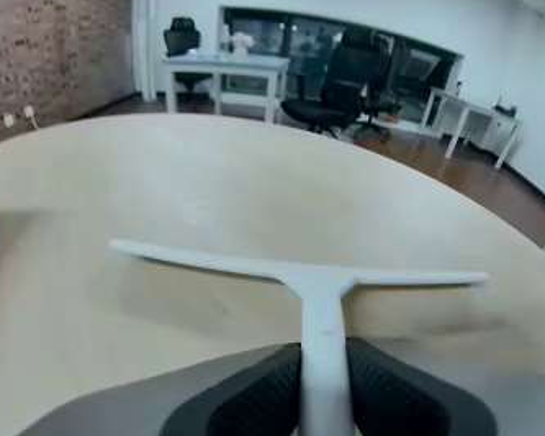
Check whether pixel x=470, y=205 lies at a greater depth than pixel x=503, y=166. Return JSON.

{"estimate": false}

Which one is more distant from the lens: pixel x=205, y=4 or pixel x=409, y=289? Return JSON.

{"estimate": "pixel x=205, y=4"}

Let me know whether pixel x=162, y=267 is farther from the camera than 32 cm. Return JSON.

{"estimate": false}

